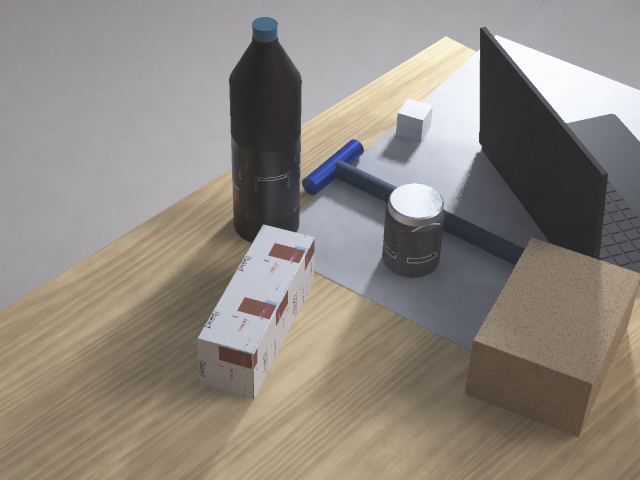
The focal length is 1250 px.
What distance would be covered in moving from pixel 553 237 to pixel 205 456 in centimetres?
55.4

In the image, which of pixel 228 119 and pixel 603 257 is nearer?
pixel 603 257

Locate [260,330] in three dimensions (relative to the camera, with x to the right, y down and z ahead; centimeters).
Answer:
(-6.7, 10.3, 141.4)

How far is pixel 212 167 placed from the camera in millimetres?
2922

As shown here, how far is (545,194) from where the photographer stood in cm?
160.9

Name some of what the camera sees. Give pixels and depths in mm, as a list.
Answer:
- cube (414, 120): 1783 mm
- bottle (265, 135): 1511 mm

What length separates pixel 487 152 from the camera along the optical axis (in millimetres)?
1770

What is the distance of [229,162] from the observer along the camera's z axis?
115.65 inches

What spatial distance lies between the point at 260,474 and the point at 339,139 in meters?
0.605

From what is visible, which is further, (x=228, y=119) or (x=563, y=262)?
(x=228, y=119)

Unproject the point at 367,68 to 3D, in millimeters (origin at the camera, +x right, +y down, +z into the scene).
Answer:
(123, -445, 3236)

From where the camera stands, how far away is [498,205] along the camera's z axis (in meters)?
1.703

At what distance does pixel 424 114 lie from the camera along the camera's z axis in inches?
70.33

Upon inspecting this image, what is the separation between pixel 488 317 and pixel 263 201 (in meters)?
0.340

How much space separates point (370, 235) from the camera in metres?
1.652

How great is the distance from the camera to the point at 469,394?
4.749ft

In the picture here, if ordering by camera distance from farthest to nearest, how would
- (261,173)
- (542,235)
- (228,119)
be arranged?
(228,119), (542,235), (261,173)

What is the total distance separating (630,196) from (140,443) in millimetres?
756
